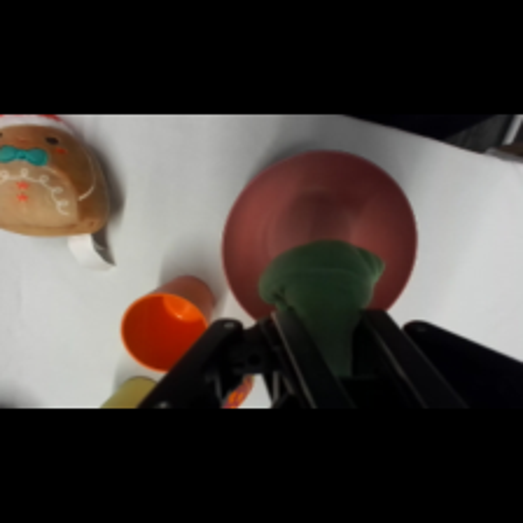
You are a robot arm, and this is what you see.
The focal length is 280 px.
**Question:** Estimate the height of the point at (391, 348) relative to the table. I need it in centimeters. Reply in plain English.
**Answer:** It's 22.9 cm up.

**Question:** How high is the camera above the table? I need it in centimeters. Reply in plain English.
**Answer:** It's 30.8 cm up.

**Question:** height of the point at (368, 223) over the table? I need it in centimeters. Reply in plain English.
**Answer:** It's 1.8 cm up.

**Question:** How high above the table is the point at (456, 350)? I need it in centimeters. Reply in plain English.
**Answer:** It's 22.2 cm up.

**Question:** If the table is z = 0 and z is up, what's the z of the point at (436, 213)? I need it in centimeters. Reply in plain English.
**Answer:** Its height is 0.0 cm.

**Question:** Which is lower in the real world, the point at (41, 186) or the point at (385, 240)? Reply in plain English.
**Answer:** It's the point at (385, 240).

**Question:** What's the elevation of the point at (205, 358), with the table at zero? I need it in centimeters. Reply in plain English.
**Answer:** Its height is 22.6 cm.

